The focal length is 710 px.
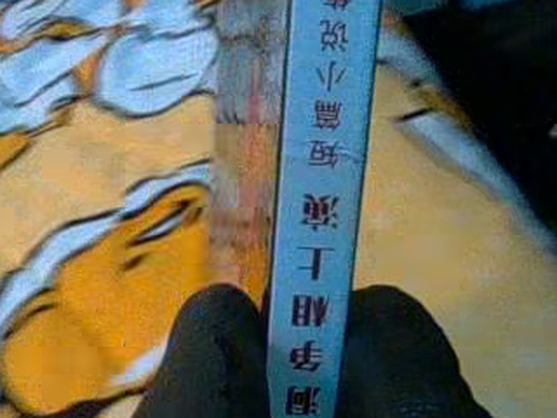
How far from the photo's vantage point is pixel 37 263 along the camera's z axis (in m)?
0.36

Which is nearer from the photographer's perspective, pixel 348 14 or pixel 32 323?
pixel 348 14

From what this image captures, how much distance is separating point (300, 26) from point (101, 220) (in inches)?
12.50

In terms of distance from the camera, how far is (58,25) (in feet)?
2.16

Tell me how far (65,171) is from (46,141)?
0.06m

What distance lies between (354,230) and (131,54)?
49.5cm

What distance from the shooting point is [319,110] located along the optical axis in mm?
73

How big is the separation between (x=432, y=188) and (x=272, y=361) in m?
0.28

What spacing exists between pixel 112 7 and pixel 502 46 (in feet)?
1.83

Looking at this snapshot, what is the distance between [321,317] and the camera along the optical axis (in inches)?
3.00

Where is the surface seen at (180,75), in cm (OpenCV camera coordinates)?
(-6.7, -8.9, 48.3)

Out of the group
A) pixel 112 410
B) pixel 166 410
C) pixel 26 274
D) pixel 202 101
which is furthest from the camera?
pixel 202 101

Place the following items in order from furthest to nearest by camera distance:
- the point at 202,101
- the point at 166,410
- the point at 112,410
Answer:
the point at 202,101 > the point at 112,410 > the point at 166,410

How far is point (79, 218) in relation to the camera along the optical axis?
382 mm

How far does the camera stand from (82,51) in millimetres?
577

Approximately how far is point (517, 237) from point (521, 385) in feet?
0.30

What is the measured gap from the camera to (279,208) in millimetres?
74

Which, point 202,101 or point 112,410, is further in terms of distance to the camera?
point 202,101

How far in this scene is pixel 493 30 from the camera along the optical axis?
1004 millimetres

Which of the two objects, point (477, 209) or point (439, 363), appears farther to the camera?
point (477, 209)

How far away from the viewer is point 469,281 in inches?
11.40

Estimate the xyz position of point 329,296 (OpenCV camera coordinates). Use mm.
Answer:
(5, 10, 76)

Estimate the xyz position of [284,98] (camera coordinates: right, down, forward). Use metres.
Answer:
(0.001, -0.011, 0.073)
